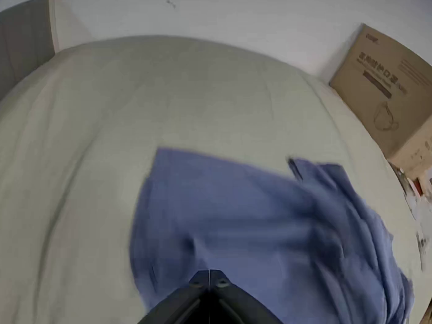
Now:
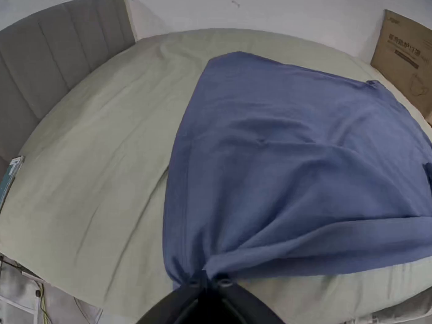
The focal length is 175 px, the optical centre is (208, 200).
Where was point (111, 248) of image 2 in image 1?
out of view
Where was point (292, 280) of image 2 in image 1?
out of view
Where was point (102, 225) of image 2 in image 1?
out of view
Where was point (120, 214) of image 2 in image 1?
out of view
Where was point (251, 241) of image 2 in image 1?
out of view
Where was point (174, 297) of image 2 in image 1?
on the gripper
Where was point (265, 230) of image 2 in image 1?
out of view
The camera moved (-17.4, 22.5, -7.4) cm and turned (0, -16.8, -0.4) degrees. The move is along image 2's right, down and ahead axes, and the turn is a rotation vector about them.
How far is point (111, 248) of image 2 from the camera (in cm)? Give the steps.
In image 1: out of view, so can't triangulate
Depth by eye ≈ 14.0 cm
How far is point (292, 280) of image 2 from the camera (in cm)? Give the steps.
In image 1: out of view, so can't triangulate
Depth by eye ≈ 12.4 cm
